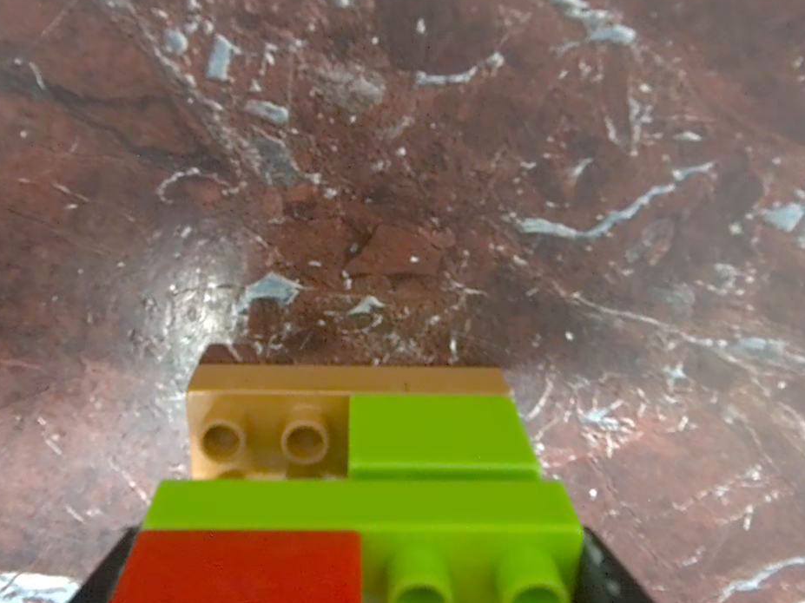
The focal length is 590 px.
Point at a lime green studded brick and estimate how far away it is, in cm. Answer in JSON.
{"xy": [418, 438], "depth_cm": 10.3}
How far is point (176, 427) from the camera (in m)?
0.128
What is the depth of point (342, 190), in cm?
11.3
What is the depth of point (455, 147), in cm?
11.0
